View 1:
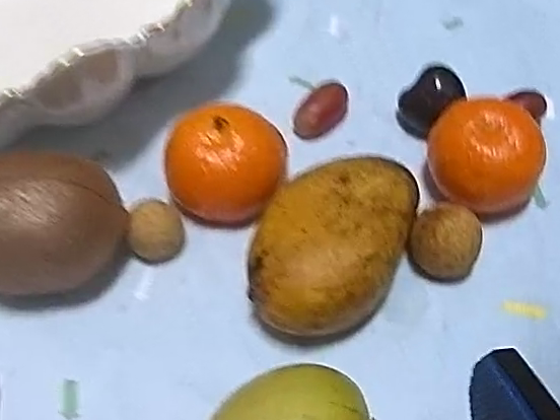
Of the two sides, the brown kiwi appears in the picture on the left.
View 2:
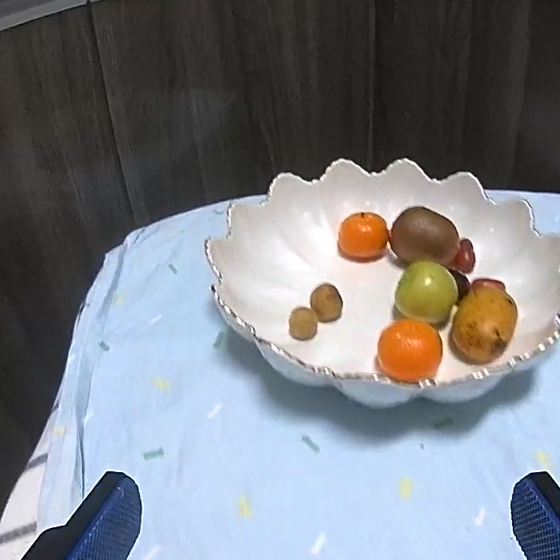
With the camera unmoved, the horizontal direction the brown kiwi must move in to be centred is left.
